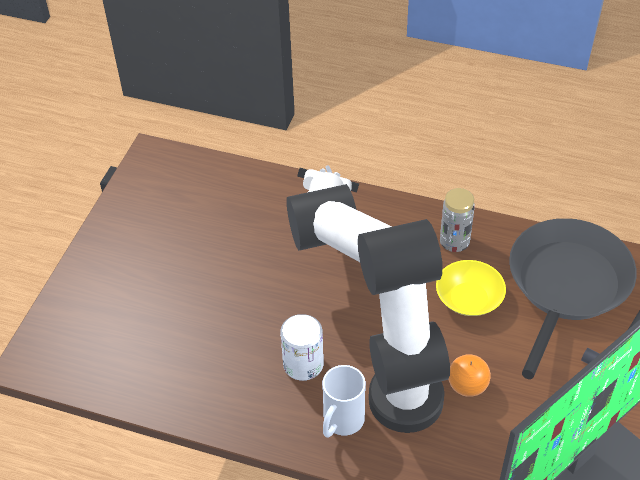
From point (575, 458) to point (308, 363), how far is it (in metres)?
0.487

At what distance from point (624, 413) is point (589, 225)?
1.578ft

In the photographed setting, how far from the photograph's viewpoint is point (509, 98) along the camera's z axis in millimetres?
3643

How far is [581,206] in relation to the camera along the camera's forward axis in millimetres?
3317

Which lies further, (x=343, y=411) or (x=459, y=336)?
(x=459, y=336)

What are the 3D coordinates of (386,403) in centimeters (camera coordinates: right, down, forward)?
(11.6, 28.5, 185.1)

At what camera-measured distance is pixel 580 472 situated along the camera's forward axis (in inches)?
70.27

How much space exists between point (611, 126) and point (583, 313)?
1.694 m

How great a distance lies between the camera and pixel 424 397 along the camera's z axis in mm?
1836

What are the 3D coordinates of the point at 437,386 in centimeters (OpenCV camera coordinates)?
(20.7, 25.9, 187.1)

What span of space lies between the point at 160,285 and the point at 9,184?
5.077 ft

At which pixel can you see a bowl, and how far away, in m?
[471, 287], 2.049 m

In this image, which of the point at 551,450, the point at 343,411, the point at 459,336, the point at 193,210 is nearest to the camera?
the point at 551,450

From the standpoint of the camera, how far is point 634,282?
1.997m

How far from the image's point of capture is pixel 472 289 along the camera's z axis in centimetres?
204.6

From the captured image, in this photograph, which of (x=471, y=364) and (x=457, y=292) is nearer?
(x=471, y=364)

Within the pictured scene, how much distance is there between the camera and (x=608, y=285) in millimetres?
2045

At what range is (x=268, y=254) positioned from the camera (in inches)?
83.42

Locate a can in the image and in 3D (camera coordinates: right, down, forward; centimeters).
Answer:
[302, 347], at (-3.0, 18.7, 184.3)
